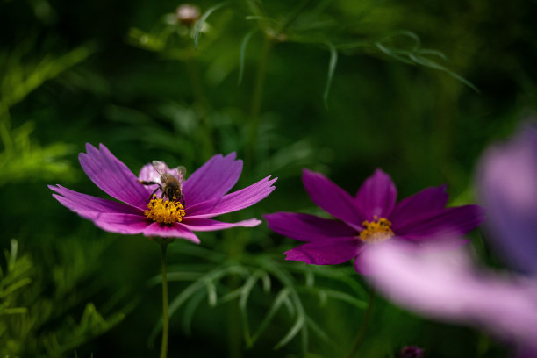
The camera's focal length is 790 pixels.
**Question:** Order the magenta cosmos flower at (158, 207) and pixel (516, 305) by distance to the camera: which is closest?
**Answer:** Pixel (516, 305).

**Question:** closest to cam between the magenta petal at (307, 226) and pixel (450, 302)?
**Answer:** Pixel (450, 302).

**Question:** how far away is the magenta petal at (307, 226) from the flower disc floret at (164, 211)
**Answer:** Roughly 0.049 meters.

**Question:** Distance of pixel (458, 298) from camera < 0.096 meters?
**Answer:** No.

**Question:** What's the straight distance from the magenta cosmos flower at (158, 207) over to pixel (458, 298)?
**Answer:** Roughly 0.117 meters.

